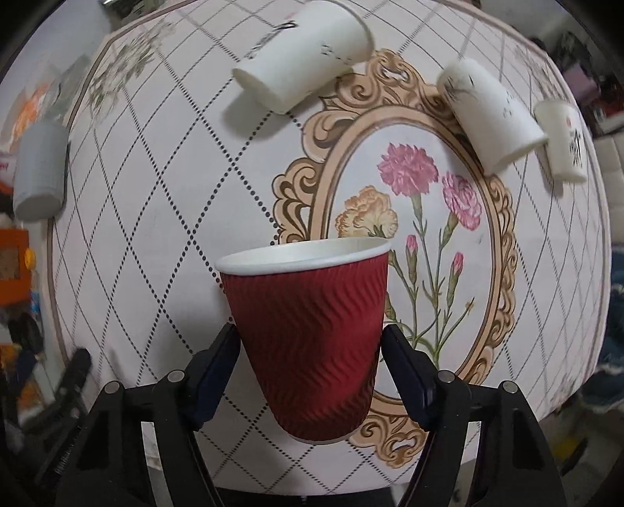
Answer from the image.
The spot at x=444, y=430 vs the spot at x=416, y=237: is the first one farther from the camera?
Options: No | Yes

No

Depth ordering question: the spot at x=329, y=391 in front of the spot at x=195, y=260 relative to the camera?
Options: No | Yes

Yes

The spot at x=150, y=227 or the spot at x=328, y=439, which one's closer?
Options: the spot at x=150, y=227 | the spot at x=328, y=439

the spot at x=328, y=439

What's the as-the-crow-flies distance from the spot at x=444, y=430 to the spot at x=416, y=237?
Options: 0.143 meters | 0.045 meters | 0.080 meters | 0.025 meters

0.143 meters

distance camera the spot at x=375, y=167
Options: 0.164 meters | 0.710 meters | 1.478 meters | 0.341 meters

0.164 meters

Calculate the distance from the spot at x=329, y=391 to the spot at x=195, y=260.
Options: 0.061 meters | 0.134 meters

0.134 meters

